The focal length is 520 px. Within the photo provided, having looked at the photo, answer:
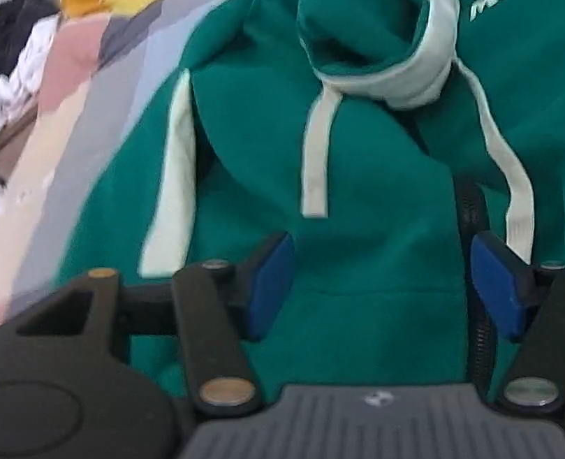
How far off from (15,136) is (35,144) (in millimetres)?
406

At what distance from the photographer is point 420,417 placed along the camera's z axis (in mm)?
55

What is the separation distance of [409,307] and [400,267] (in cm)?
2.1

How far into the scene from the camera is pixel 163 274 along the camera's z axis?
0.386 meters

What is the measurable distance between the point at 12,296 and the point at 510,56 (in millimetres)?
655

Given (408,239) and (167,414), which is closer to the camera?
(167,414)

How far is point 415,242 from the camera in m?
0.249

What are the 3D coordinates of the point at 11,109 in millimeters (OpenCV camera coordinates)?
(-727, -270, 1208)

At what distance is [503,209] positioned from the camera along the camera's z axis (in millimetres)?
239

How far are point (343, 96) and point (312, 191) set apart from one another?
69 millimetres

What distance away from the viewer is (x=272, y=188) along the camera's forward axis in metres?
0.333

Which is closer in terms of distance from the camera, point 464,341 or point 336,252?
point 464,341

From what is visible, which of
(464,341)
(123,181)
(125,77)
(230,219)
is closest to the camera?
(464,341)

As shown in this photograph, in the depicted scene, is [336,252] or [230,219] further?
[230,219]

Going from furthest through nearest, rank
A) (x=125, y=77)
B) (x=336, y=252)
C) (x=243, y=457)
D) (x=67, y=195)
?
1. (x=125, y=77)
2. (x=67, y=195)
3. (x=336, y=252)
4. (x=243, y=457)

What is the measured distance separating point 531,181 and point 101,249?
0.345 metres

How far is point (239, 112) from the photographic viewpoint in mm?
384

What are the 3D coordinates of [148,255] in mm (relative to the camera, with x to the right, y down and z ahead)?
(-105, 23, 398)

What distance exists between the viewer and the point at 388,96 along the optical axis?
0.309 metres

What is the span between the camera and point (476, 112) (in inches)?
10.88

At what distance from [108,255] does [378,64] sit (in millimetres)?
272

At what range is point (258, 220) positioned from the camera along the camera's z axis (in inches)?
14.01

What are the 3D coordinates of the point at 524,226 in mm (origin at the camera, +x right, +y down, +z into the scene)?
(112, 2, 223)
